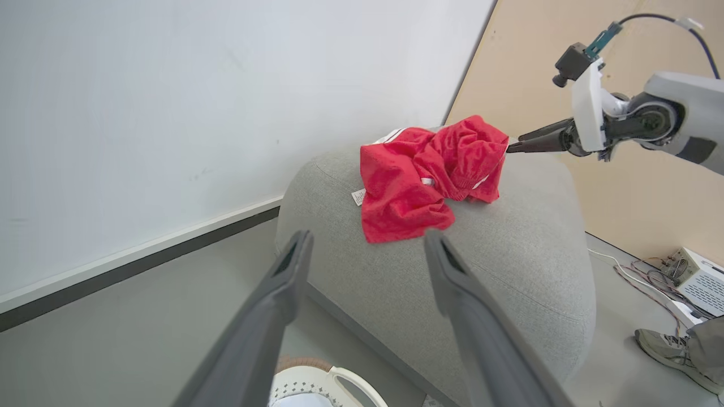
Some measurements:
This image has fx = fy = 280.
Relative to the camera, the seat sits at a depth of 40.0cm.
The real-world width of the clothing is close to 21.4cm.
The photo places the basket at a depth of 39.4cm.
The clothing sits 40.8cm from the camera.
